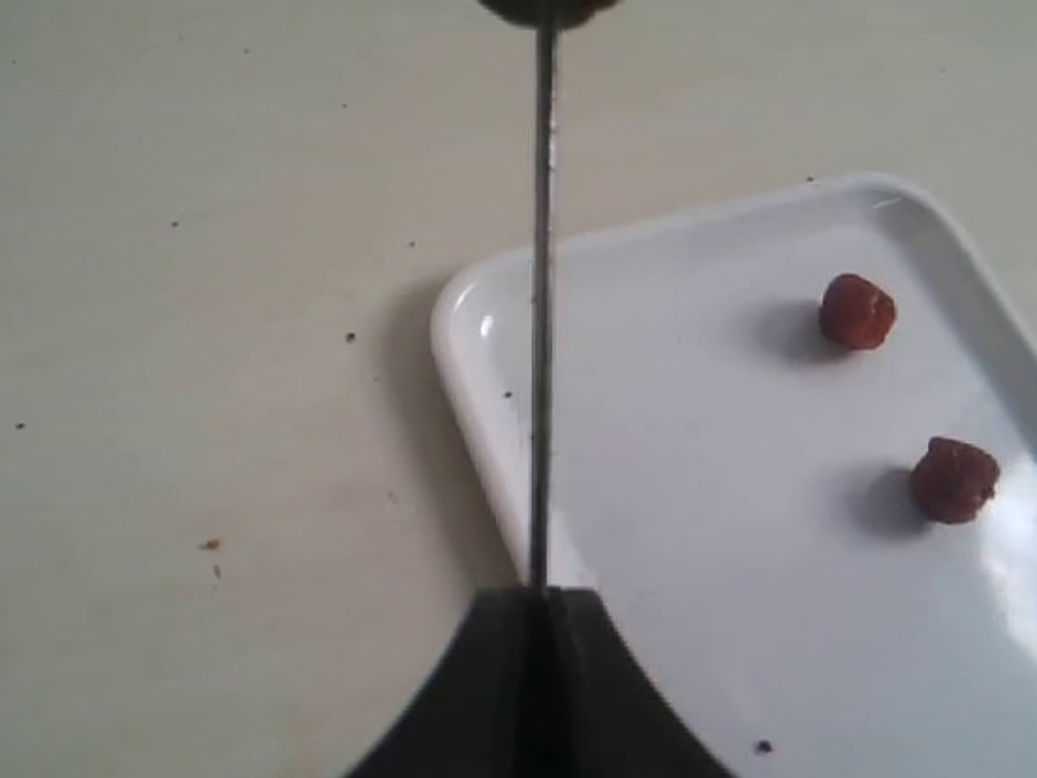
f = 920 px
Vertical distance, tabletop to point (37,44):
0.0cm
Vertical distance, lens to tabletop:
24.1cm
